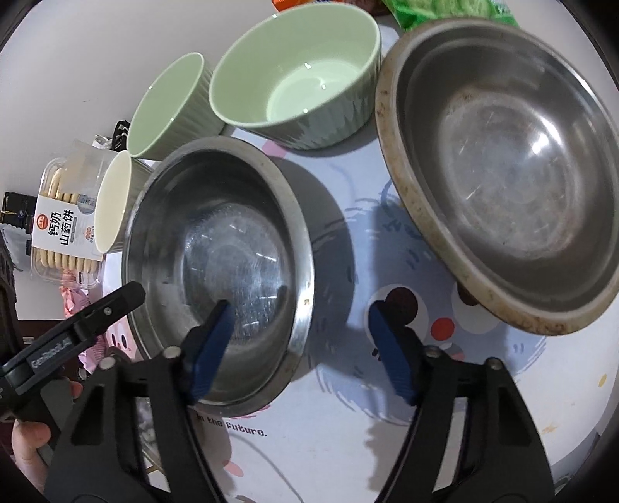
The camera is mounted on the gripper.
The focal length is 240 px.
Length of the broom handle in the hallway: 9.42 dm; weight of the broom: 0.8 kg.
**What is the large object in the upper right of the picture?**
A metal bowl

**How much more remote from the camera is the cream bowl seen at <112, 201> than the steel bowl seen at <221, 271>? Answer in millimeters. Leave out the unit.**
43

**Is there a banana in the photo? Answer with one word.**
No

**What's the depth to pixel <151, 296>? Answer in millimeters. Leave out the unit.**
179

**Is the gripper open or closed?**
The gripper is open.

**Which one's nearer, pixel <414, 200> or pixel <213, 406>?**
pixel <414, 200>

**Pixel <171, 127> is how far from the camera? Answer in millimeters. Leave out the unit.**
146

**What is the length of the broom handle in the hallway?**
9.42 dm

